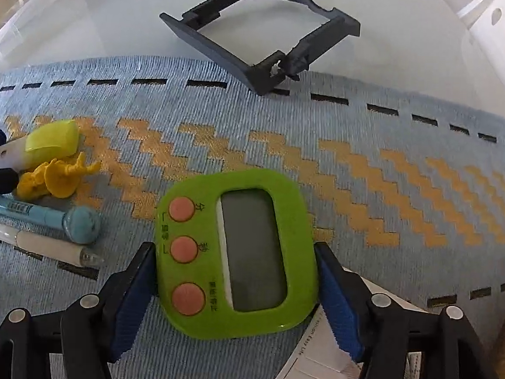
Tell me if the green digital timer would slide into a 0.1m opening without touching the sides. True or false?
True
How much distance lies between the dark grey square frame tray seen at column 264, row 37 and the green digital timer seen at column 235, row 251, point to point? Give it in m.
0.168m
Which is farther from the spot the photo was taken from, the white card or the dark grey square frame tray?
The dark grey square frame tray
